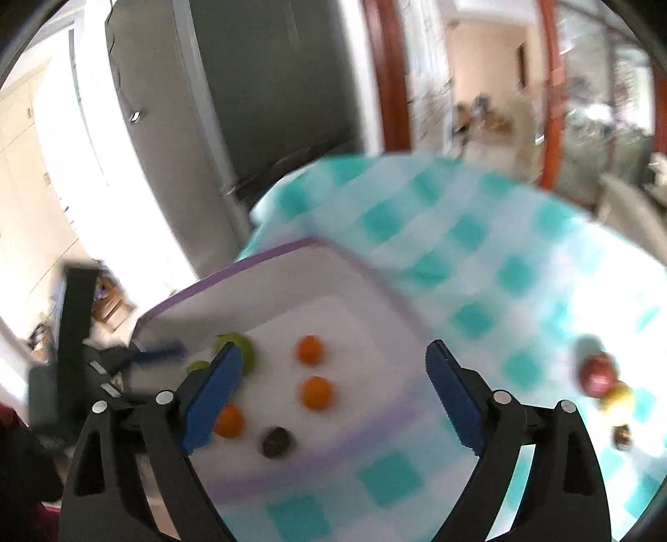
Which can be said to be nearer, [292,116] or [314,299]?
[314,299]

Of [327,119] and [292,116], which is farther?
[327,119]

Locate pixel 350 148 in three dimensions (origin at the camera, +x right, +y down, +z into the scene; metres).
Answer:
(0.065, -0.579, 1.059)

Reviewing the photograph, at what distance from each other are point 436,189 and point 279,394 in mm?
434

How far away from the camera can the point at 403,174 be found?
1.366 ft

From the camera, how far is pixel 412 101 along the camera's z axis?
1.255 m

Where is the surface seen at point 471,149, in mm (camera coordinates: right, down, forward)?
(1917, -1802, 2944)

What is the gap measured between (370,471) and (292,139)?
83.7 centimetres

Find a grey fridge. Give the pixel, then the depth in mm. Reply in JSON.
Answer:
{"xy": [259, 92], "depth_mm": 539}

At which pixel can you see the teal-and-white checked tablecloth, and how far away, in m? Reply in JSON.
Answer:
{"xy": [480, 259], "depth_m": 0.388}

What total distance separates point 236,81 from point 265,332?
598 mm

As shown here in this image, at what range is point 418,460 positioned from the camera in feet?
0.763

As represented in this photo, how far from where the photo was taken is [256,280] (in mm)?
365

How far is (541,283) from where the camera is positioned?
308 mm

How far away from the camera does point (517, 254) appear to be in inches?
13.27

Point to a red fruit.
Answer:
(598, 371)

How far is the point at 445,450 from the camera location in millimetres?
235

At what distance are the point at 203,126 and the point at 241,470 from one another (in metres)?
0.652

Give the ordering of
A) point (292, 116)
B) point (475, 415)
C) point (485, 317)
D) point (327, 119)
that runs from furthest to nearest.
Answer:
point (327, 119)
point (292, 116)
point (485, 317)
point (475, 415)

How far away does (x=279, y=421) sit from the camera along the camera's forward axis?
29.1 centimetres
